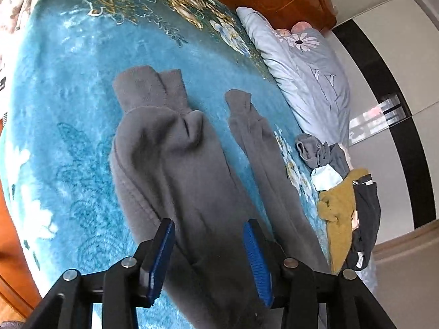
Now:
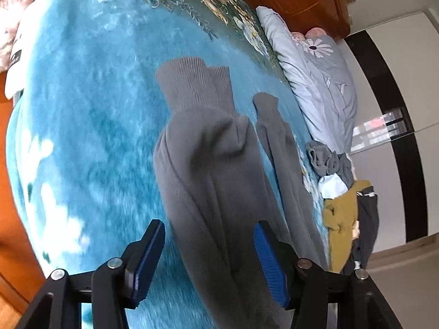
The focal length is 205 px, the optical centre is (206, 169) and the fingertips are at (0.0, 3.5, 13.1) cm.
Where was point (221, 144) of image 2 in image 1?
[170, 139]
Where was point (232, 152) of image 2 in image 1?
[184, 146]
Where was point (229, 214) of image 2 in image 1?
[187, 206]
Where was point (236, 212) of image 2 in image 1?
[197, 205]
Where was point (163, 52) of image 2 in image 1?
[125, 65]
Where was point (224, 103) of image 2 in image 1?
[175, 102]
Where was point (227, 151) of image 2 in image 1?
[177, 144]
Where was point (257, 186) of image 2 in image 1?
[221, 179]
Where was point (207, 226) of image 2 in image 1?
[158, 218]
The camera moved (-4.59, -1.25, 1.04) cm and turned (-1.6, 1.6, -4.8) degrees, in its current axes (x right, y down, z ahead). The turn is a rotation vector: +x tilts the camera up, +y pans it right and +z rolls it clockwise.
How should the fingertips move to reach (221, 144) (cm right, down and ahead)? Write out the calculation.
In image 1: (170, 139)
Lens distortion: small
Without the rotation = (170, 139) rotated by (1.6, -1.6, 4.8) degrees = (167, 130)
Disparity in x = 167 - 221 = -54 px
Pixels from centre = 167 - 206 = -39 px
Depth = (focal length * move right - pixels from centre * move ahead) / disparity = (205 * (-4.59) - (-39) * 1.04) / (-54) = (-940.95 - (-40.56)) / (-54) = -900.39 / (-54) = 16.7 cm
Right of the camera = (x - centre x) * depth / focal length = (221 - 206) * 16.7 / 205 = 1.2 cm
Down from the camera = (y - centre y) * depth / focal length = (144 - 169) * 16.7 / 205 = -2.0 cm
Offset = (right, down, depth) - fingertips = (1.2, -2.0, 16.7) - (0.0, 3.5, 13.1) = (1.2, -5.5, 3.6) cm
Would the fingertips close on that exact spot? no
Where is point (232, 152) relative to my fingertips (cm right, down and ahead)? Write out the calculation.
In image 1: (184, 146)
Lens distortion: small
Without the rotation = (184, 146) rotated by (1.6, -1.6, 4.8) degrees = (180, 138)
Disparity in x = 180 - 232 = -52 px
Pixels from centre = 180 - 206 = -26 px
Depth = (focal length * move right - pixels from centre * move ahead) / disparity = (205 * (-4.59) - (-26) * 1.04) / (-52) = (-940.95 - (-27.04)) / (-52) = -913.91 / (-52) = 17.6 cm
Right of the camera = (x - centre x) * depth / focal length = (232 - 206) * 17.6 / 205 = 2.2 cm
Down from the camera = (y - centre y) * depth / focal length = (152 - 169) * 17.6 / 205 = -1.5 cm
Offset = (right, down, depth) - fingertips = (2.2, -1.5, 17.6) - (0.0, 3.5, 13.1) = (2.2, -5.0, 4.5) cm
Would the fingertips close on that exact spot? no
